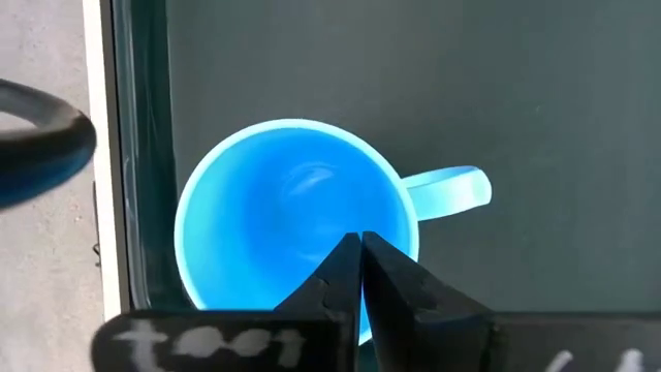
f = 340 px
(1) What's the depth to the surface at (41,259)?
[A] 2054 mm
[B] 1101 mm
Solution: [B]
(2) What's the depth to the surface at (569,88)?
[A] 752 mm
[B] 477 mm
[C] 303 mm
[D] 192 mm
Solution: [D]
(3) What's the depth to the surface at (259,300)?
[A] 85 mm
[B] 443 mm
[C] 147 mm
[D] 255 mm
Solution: [C]
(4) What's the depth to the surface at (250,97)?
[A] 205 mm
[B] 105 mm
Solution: [A]
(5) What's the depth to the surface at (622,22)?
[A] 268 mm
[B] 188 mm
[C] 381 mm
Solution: [B]
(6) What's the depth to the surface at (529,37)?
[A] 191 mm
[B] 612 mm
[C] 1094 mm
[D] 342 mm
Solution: [A]
